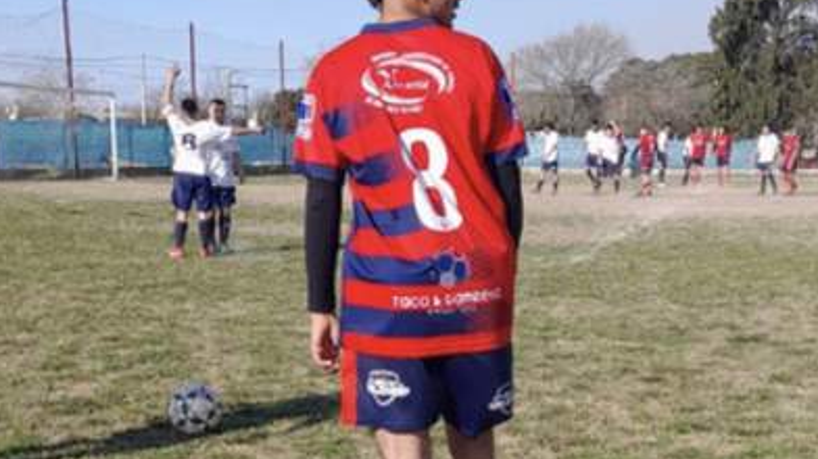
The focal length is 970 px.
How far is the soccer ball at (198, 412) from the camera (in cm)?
505.9
